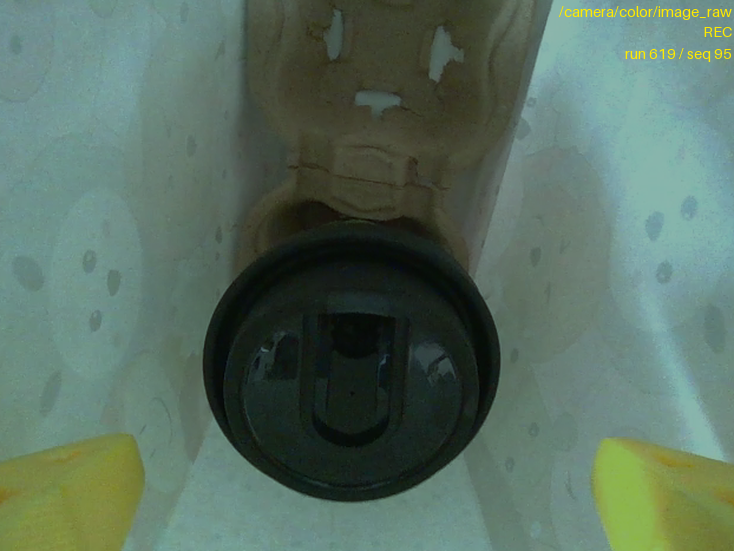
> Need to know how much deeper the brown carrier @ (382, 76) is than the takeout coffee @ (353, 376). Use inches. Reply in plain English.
Seen from the camera, the brown carrier @ (382, 76) lies further off than the takeout coffee @ (353, 376) by about 3.9 in.
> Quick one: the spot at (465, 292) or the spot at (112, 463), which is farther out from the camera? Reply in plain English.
Of the spot at (112, 463) and the spot at (465, 292), the one sitting further away is the spot at (465, 292).
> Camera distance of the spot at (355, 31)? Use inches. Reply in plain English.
In camera coordinates, the spot at (355, 31) has a depth of 8.5 in.
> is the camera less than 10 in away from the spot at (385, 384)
yes
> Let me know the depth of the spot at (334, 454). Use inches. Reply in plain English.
The z-distance from the camera to the spot at (334, 454) is 5.2 in.
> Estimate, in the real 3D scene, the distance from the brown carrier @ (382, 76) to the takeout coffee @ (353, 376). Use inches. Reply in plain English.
Going straight from the brown carrier @ (382, 76) to the takeout coffee @ (353, 376) covers 6.2 in.
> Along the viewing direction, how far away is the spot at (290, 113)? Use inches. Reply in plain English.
In this image, the depth of the spot at (290, 113) is roughly 7.7 in.
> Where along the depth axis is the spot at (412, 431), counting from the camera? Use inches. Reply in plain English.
The spot at (412, 431) appears at a camera distance of 5.1 in.
